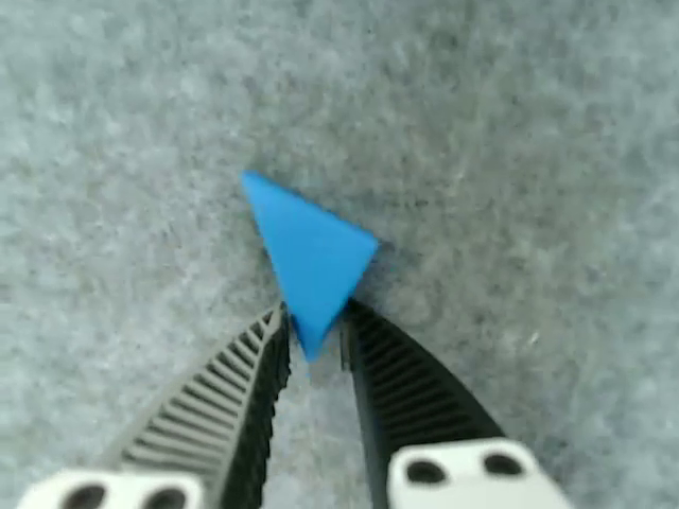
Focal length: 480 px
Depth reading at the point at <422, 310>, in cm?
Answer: 12.9 centimetres
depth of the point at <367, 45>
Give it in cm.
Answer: 11.5 centimetres
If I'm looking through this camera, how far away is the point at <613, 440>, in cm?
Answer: 13.9 centimetres
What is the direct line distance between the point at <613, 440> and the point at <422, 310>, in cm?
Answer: 6.9 centimetres
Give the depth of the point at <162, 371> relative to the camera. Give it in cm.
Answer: 12.8 centimetres
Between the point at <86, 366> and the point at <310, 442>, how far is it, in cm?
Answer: 6.3 centimetres
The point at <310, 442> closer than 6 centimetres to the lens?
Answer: No
